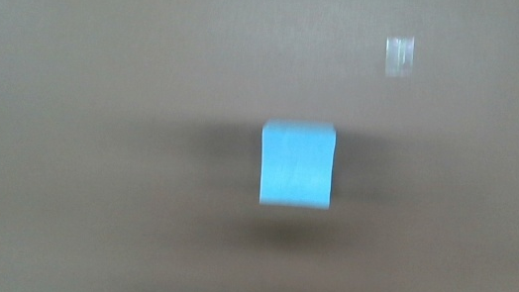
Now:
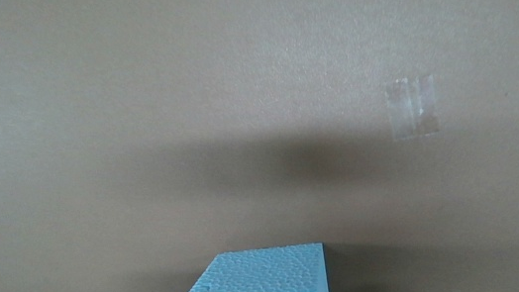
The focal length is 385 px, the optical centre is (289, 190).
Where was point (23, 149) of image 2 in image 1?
[156, 20]
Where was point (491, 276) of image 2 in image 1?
[420, 151]
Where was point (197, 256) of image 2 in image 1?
[253, 110]
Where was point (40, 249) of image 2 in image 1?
[150, 89]
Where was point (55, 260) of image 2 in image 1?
[159, 98]
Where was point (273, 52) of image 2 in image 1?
out of view
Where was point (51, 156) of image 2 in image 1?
[174, 29]
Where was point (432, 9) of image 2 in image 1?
out of view
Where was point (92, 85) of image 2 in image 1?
out of view
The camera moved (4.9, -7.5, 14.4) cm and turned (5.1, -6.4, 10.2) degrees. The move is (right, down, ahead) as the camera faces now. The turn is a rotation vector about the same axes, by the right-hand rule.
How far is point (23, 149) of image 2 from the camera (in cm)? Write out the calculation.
In image 1: (156, 20)
Lens distortion: small
With the camera's turn undone = (156, 20) rotated by (-5.1, 6.4, -10.2) degrees = (183, 85)
Parallax in x = 183 - 23 = 160 px
Pixels from centre = 183 - 289 = -106 px
Depth = (focal length × move right - pixels from centre × move ahead) / parallax = (385 × 4.9 - (-106) × 14.4) / 160 = (1886.5 - (-1526.4)) / 160 = 3412.9 / 160 = 21.3 cm
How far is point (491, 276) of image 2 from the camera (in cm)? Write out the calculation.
In image 1: (420, 151)
Lens distortion: small
With the camera's turn undone = (420, 151) rotated by (-5.1, 6.4, -10.2) degrees = (462, 157)
Parallax in y = 157 - 276 = -119 px
Pixels from centre = 157 - 190 = -33 px
Depth = (focal length × move down - pixels from centre × move ahead) / parallax = (385 × (-7.5) - (-33) × 14.4) / (-119) = (-2887.5 - (-475.2)) / (-119) = -2412.3 / (-119) = 20.3 cm
